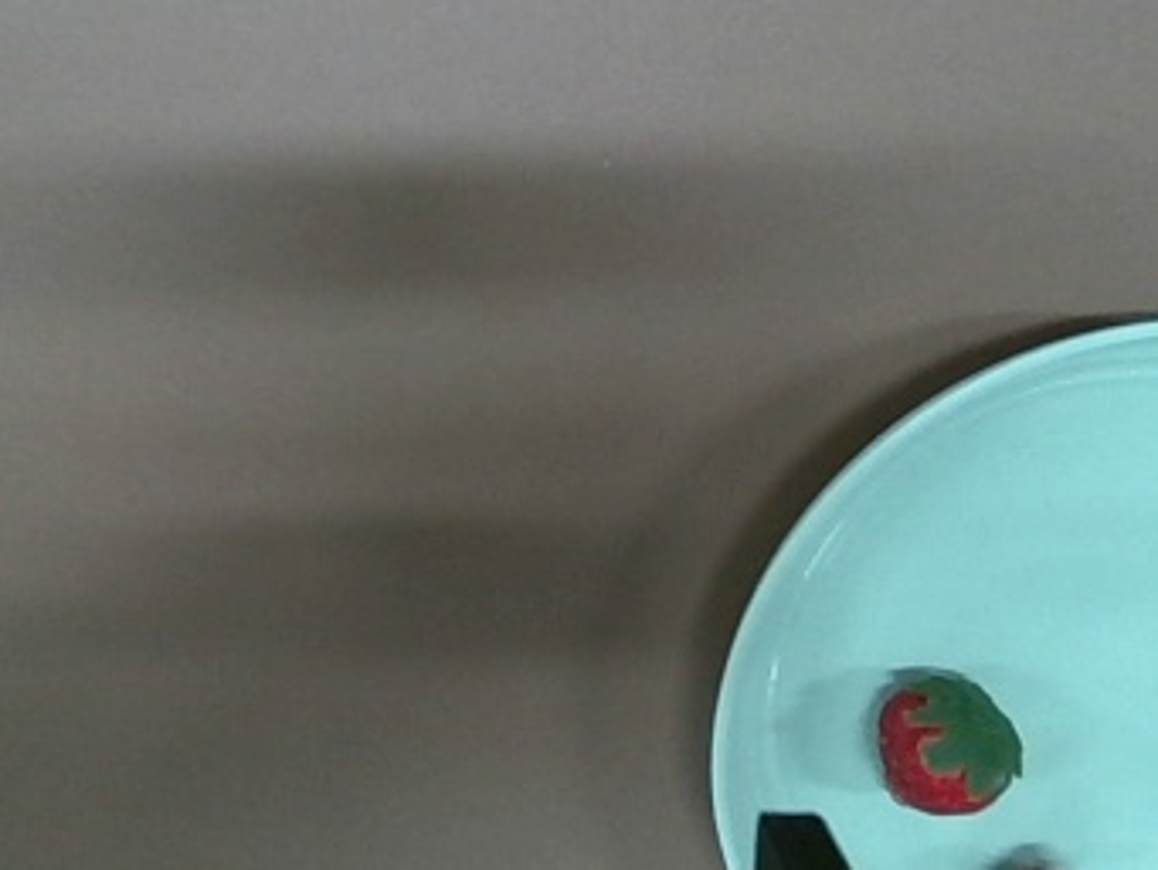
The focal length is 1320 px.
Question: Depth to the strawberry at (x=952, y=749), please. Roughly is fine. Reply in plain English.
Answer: 12 in.

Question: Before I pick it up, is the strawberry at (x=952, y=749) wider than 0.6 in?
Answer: Yes.

